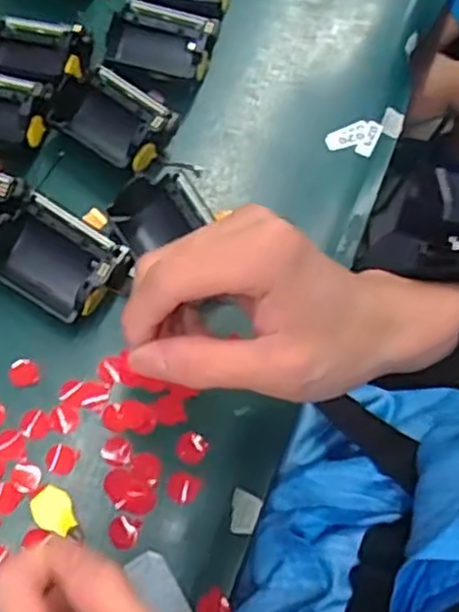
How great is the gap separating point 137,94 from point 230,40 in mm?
98

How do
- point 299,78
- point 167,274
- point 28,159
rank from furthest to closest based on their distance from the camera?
point 299,78 → point 28,159 → point 167,274

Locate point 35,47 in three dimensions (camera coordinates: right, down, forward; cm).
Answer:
(-13.4, -17.8, 45.3)

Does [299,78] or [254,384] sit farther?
[299,78]

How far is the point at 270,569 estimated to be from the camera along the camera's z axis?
470 mm

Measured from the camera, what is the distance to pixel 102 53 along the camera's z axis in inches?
17.64

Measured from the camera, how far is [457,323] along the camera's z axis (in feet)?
1.114

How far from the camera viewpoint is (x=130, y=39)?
469 millimetres

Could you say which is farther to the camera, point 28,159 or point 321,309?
point 28,159

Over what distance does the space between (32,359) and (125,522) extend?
0.102 meters

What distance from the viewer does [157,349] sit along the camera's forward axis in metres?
0.295

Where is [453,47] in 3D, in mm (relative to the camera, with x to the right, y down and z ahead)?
(249, -298, 837)

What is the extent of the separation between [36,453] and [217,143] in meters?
0.234

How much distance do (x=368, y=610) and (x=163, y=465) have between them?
0.148 m

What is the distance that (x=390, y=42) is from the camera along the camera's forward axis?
1.744 ft

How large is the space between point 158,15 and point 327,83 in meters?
0.131

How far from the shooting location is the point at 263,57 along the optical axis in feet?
1.652

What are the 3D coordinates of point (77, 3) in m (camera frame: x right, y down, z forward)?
(-0.116, -0.229, 0.499)

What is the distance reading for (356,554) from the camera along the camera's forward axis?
44.5cm

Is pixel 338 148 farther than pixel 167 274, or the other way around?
pixel 338 148

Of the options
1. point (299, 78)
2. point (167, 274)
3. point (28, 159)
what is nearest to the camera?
point (167, 274)

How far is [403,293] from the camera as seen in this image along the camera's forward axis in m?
0.335

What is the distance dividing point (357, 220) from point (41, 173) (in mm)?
204
